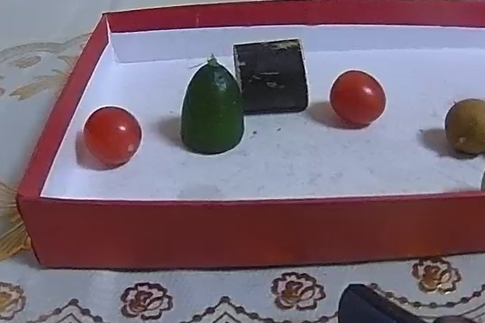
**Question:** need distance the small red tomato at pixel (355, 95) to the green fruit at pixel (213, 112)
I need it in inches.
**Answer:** Around 2.8in

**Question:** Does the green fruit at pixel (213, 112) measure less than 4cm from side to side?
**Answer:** Yes

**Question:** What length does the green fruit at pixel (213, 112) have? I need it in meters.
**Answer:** Around 0.044m

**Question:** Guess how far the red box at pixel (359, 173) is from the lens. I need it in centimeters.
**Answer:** Around 22.6cm

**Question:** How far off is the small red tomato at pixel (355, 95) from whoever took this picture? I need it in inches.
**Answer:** Around 9.7in

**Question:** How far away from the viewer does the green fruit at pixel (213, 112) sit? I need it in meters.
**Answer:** Around 0.240m

